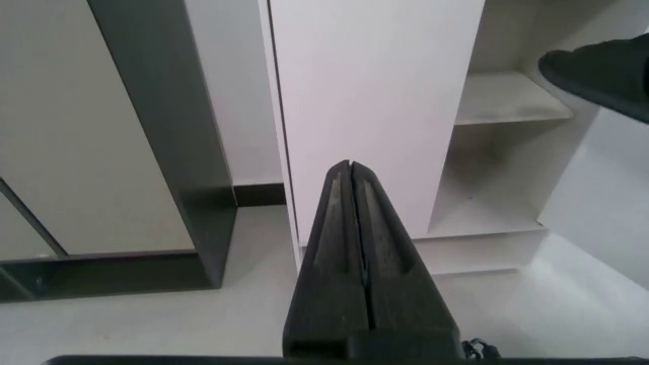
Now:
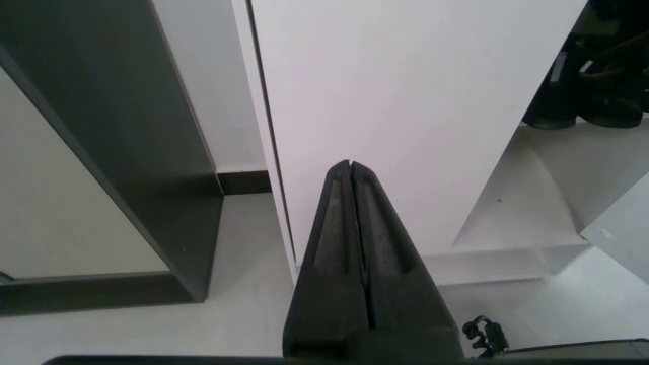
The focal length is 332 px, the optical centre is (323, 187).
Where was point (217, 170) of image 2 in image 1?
[233, 183]
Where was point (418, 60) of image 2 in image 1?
[379, 63]
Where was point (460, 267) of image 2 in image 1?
[442, 258]
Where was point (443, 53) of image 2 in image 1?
[396, 58]
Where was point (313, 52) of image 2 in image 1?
[311, 58]
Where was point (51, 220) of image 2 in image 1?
[112, 194]
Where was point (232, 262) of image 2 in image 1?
[244, 259]
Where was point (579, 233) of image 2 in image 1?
[536, 220]
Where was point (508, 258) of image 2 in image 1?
[483, 250]
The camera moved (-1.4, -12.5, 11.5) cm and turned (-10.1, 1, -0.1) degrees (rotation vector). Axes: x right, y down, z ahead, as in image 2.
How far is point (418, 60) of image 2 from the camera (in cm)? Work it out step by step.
Match in image 1: (379, 63)
Lens distortion: small
Corrected for the turn = (379, 63) rotated by (10.1, -1, 0.1) degrees = (378, -9)
Parallax in y = -9 − 60 = -69 px
Pixels from centre = -9 − 187 = -196 px
Depth = (focal length × move down − pixels from centre × move ahead) / parallax = (332 × (-12.5) − (-196) × 11.5) / (-69) = (-4150 − (-2254)) / (-69) = -1896 / (-69) = 27.5 cm
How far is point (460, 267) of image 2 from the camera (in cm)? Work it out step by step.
Match in image 1: (442, 258)
Lens distortion: small
Corrected for the turn = (442, 258) rotated by (10.1, -1, 0.1) degrees = (433, 198)
Parallax in y = 198 − 267 = -69 px
Pixels from centre = 198 − 187 = 11 px
Depth = (focal length × move down − pixels from centre × move ahead) / parallax = (332 × (-12.5) − 11 × 11.5) / (-69) = (-4150 − 126.5) / (-69) = -4276.5 / (-69) = 62.0 cm
